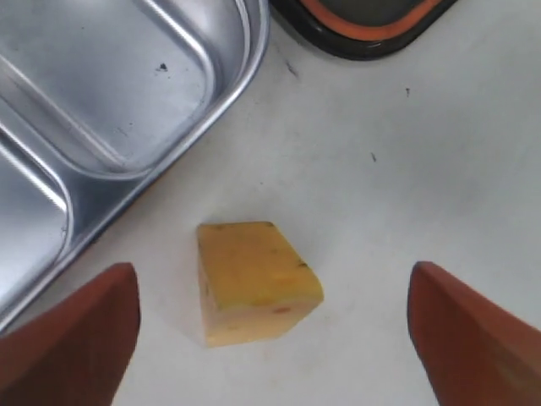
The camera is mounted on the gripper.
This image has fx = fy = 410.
Tell me the distance from the viewpoint to pixel 335,200. Roughly is fine. Tell me briefly.
Answer:
From where the picture was taken, pixel 335,200 is about 8 in away.
What's the distance from my viewpoint to pixel 156,211? Roughly is fine. Tell me briefly.
Answer:
The estimated depth of pixel 156,211 from the camera is 7 in.
Depth of pixel 135,368 from the viewer? Roughly is fine. Tell me briefly.
Answer:
The distance from the camera to pixel 135,368 is 7 in.
Camera-to-pixel 169,30 range? Roughly is fine. Tell me briefly.
Answer:
Pixel 169,30 is at a depth of 7 in.
Give the 3D distance separating pixel 275,275 and pixel 122,14. Roughly is fine. Tell me briefly.
Answer:
In the real scene, pixel 275,275 and pixel 122,14 are separated by 5 in, point to point.
